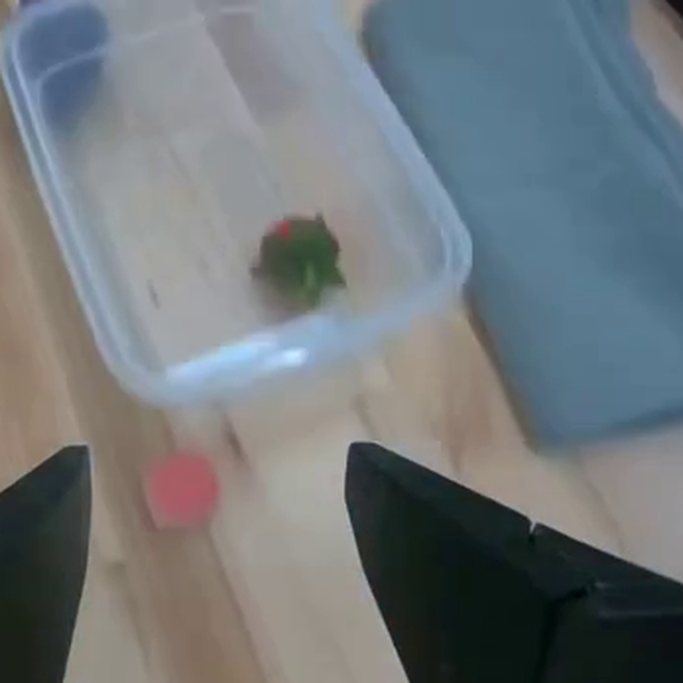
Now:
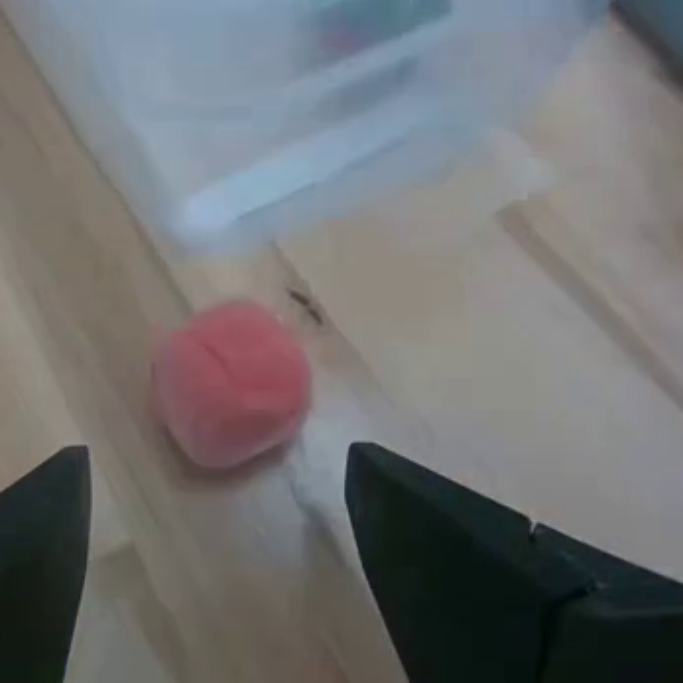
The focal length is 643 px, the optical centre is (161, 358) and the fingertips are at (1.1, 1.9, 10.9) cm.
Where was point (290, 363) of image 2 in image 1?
[212, 486]
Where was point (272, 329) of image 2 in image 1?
[203, 469]
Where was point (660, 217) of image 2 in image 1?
[443, 410]
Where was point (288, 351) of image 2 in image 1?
[212, 480]
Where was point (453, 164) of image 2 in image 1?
[333, 365]
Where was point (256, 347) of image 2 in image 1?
[193, 479]
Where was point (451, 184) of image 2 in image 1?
[329, 378]
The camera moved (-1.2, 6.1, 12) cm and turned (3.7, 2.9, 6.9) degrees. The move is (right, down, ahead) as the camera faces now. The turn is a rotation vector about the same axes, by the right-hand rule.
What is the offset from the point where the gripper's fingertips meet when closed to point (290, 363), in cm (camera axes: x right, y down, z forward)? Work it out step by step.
Match in image 1: (212, 486)
Lens distortion: small
Without the rotation = (212, 486) rotated by (-3.7, -2.9, -6.9) degrees = (198, 524)
Parallax in y = 524 − 363 = 161 px
Pixels from centre = 524 − 358 = 166 px
Depth = (focal length × move down − pixels from centre × move ahead) ÷ parallax = (643 × 6.1 − 166 × 12) ÷ 161 = (3922.3 − 1992) ÷ 161 = 1930.3 ÷ 161 = 12.0 cm
Right of the camera = (x − centre x) × depth ÷ focal length = (290 − 161) × 12.0 ÷ 643 = 2.4 cm
Down from the camera = (y − centre y) × depth ÷ focal length = (363 − 358) × 12.0 ÷ 643 = 0.1 cm
From the fingertips = (right, down, depth) − fingertips = (2.4, 0.1, 12.0) − (1.1, 1.9, 10.9) = (1.3, -1.8, 1.1) cm
Is that point where the fingertips would close? no
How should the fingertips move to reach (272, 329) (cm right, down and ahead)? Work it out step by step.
Match in image 1: (203, 469)
Lens distortion: small
Without the rotation = (203, 469) rotated by (-3.7, -2.9, -6.9) degrees = (186, 508)
Parallax in y = 508 − 329 = 179 px
Pixels from centre = 508 − 358 = 150 px
Depth = (focal length × move down − pixels from centre × move ahead) ÷ parallax = (643 × 6.1 − 150 × 12) ÷ 179 = (3922.3 − 1800) ÷ 179 = 2122.3 ÷ 179 = 11.9 cm
Right of the camera = (x − centre x) × depth ÷ focal length = (272 − 161) × 11.9 ÷ 643 = 2.1 cm
Down from the camera = (y − centre y) × depth ÷ focal length = (329 − 358) × 11.9 ÷ 643 = -0.5 cm
From the fingertips = (right, down, depth) − fingertips = (2.1, -0.5, 11.9) − (1.1, 1.9, 10.9) = (1.0, -2.4, 1.0) cm
Is that point where the fingertips would close? no
